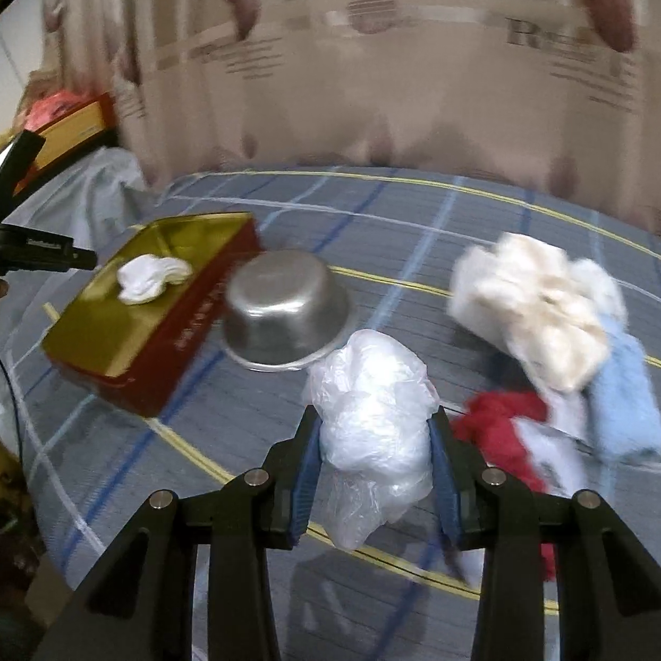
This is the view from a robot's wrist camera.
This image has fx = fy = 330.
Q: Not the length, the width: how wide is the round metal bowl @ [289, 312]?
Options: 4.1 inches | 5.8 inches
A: 4.1 inches
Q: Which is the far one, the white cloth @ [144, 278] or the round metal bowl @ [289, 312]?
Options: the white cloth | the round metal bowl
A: the white cloth
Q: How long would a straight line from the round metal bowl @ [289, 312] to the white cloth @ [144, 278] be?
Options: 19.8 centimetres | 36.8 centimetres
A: 19.8 centimetres
